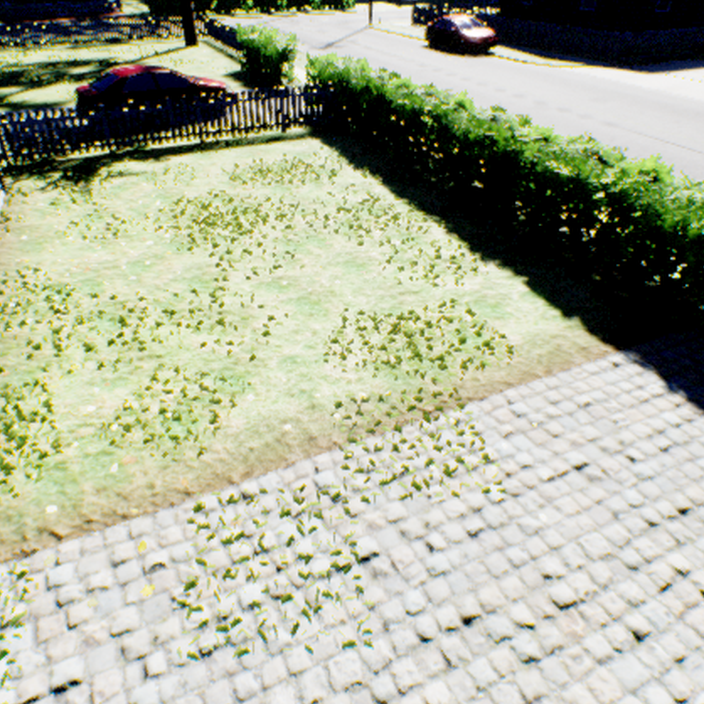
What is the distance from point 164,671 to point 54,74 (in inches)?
1057

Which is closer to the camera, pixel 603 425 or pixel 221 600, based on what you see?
pixel 221 600

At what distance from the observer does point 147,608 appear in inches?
186

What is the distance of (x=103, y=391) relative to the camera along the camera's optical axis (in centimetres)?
671

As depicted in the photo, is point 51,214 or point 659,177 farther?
point 51,214

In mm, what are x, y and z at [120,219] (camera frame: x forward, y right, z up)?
(10633, -4786, 2748)

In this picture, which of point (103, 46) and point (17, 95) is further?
point (103, 46)

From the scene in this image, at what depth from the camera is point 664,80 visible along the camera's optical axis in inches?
865

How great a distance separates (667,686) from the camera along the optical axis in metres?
4.44

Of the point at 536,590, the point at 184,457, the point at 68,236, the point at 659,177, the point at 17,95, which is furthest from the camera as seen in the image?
the point at 17,95

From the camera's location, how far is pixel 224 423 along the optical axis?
6347mm

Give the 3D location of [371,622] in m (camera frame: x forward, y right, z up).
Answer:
(4.72, 0.14, -2.14)

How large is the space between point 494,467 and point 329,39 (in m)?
34.1

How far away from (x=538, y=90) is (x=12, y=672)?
2289cm

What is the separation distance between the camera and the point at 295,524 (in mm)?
5373

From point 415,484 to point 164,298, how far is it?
4.97m

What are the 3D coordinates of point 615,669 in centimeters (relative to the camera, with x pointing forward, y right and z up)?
(452, 197, -234)

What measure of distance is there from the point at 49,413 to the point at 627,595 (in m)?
6.21

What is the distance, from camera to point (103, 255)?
31.0 ft

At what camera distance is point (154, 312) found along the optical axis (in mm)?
8063

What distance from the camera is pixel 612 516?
18.2ft

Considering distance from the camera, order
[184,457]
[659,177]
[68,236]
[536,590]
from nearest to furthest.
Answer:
[536,590]
[184,457]
[659,177]
[68,236]

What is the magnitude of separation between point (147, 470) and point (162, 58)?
27.8m
